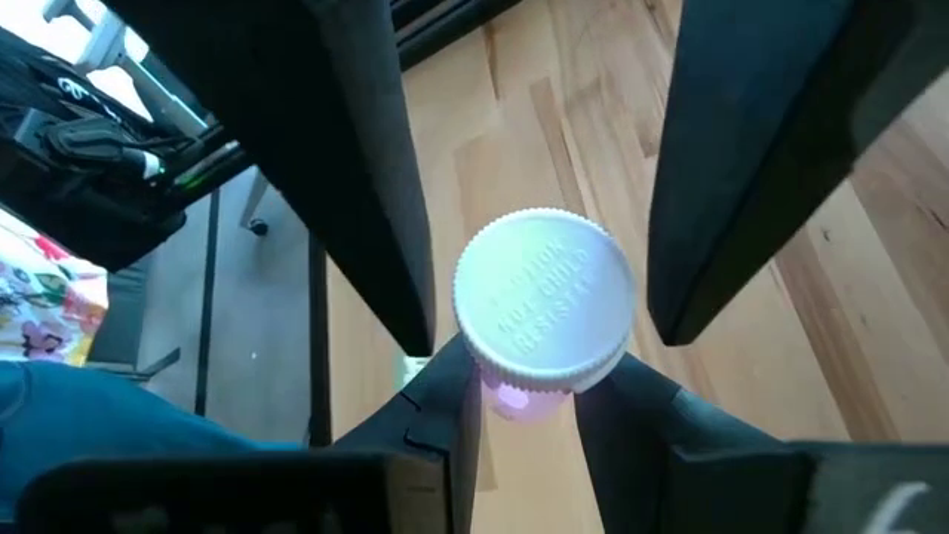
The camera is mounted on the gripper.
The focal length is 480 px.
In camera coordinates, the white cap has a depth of 0.07 meters.
